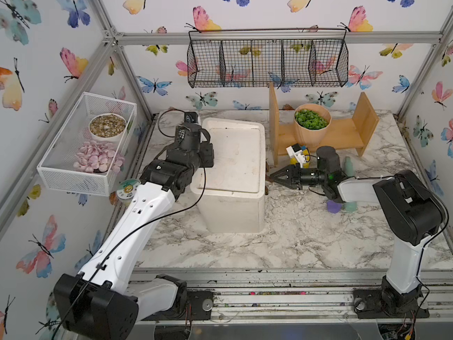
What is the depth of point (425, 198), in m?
0.54
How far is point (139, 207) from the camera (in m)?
0.47
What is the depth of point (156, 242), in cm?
87.1
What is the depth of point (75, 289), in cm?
38.2
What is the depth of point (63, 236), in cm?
75.2
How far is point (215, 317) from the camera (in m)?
0.74
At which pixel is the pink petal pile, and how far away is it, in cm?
(92, 155), 63.6 cm
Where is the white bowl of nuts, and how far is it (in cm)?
(105, 126), 73.6 cm
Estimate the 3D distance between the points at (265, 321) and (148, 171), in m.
0.54
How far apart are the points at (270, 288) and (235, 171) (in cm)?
37.1
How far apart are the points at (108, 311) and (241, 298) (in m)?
0.48
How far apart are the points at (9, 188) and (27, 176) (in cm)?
3.5
